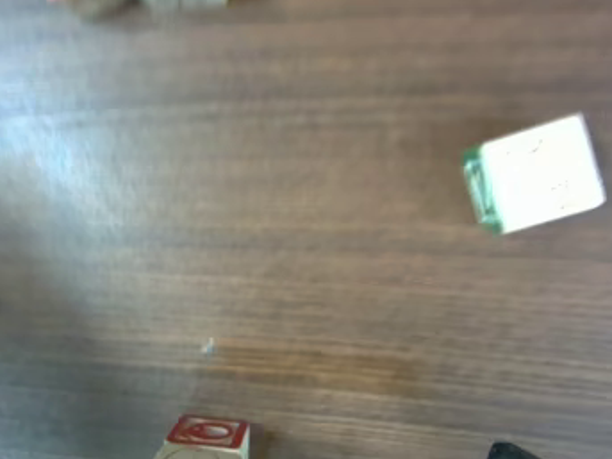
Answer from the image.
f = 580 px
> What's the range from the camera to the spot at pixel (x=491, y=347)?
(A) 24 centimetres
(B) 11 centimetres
(A)
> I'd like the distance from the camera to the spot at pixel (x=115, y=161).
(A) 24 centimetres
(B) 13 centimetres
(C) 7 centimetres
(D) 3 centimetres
(A)
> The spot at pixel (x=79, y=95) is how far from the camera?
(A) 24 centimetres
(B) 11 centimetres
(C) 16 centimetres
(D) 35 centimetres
(A)
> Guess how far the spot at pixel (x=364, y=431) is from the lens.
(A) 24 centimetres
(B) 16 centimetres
(A)
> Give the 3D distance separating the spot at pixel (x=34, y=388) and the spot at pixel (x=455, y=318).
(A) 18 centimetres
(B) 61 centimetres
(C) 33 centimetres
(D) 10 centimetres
(A)
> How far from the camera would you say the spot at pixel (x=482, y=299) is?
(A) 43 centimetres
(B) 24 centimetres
(B)
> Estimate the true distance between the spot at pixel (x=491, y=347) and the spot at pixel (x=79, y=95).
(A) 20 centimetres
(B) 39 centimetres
(A)
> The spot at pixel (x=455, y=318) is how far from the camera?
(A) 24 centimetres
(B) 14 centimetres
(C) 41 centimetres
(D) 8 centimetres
(A)
